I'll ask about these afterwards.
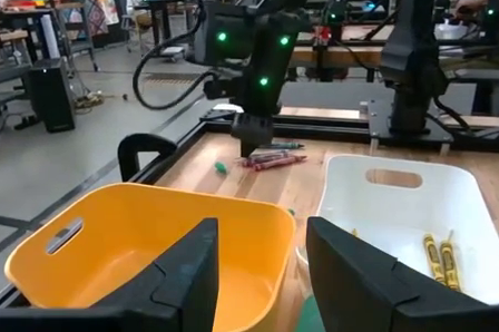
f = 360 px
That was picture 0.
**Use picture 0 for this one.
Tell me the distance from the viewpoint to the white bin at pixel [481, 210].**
0.301 m

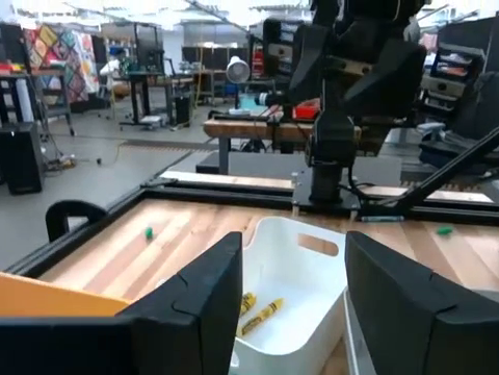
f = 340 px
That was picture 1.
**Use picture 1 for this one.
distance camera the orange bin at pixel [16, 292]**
0.295 m

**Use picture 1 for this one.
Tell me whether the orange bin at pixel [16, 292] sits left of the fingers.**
Yes

